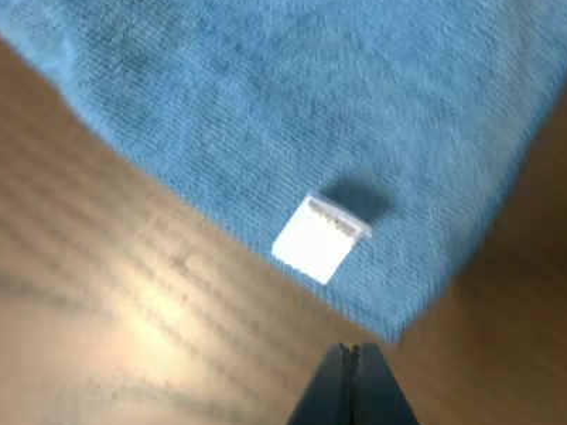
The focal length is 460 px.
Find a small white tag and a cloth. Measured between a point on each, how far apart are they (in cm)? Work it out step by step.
Small white tag: pixel (323, 232), depth ≈ 14.8 cm
Cloth: pixel (351, 79), depth ≈ 15.0 cm
Gap in the image plane ≈ 5.1 cm
Depth gap = 15.0 - 14.8 = 0.2 cm
Distance = √(gap in the image plane² + depth gap²) = √(5.1² + 0.2²) = 5.1 cm
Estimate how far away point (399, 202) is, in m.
0.15
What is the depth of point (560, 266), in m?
0.15
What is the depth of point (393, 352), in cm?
15.4
